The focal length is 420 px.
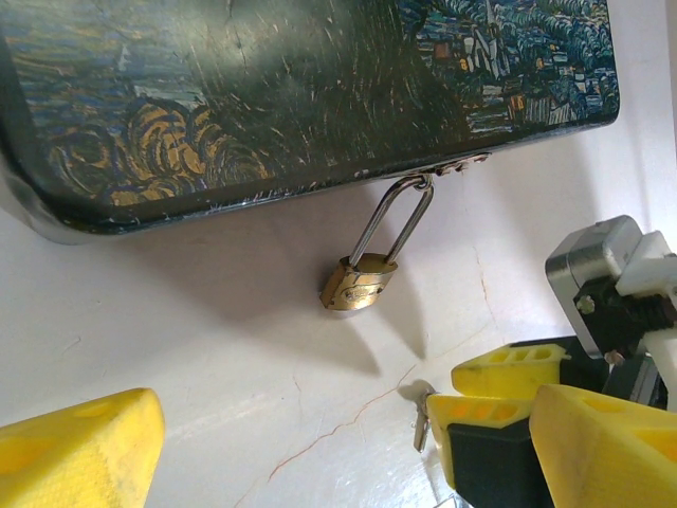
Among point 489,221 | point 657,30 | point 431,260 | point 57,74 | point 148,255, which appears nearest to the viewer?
point 57,74

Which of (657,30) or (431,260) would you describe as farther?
(657,30)

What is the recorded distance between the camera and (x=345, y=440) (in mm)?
202

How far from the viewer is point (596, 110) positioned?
18.3 centimetres

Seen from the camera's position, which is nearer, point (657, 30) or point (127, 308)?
point (127, 308)

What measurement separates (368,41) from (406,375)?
17.5cm

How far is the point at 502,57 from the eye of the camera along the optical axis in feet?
0.46

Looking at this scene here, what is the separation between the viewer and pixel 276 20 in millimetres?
89

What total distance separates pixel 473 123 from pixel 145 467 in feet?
0.42

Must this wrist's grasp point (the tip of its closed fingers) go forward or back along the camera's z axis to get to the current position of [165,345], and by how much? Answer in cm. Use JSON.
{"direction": "forward", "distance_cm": 6.0}

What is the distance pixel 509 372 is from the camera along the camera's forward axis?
0.688ft

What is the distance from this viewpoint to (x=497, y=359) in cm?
22.3

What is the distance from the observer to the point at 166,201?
0.07 meters

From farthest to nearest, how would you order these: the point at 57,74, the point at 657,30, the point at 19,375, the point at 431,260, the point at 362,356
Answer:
the point at 657,30 → the point at 431,260 → the point at 362,356 → the point at 19,375 → the point at 57,74

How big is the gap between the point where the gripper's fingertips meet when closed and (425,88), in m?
0.09

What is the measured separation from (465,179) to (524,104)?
0.12 m

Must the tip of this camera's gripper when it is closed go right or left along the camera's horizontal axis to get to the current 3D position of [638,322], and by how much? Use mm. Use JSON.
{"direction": "right", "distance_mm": 91}

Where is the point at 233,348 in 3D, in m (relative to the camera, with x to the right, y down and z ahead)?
(-0.043, 0.039, 0.170)

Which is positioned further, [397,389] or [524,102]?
[397,389]

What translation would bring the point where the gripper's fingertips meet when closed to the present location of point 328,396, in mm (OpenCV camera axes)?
(-7, 33, 103)

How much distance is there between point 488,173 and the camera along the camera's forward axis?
27.9 centimetres

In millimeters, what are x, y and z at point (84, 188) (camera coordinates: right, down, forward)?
(-41, -10, 66)

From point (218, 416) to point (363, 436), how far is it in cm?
7.9

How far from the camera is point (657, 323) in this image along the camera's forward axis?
124 mm

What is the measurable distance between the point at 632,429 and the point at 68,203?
99mm

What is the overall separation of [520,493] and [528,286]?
0.17 meters

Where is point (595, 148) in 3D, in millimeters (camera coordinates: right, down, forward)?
(237, -97, 381)
